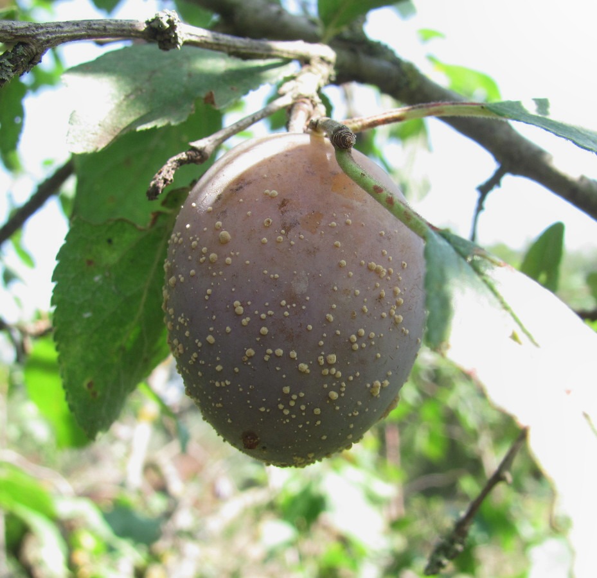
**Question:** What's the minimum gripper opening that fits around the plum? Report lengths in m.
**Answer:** about 0.033 metres

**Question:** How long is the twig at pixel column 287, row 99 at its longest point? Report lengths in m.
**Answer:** about 0.031 metres

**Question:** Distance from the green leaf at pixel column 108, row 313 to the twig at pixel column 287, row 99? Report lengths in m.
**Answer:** about 0.041 metres

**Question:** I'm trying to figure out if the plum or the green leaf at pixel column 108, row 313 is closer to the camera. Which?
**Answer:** the plum

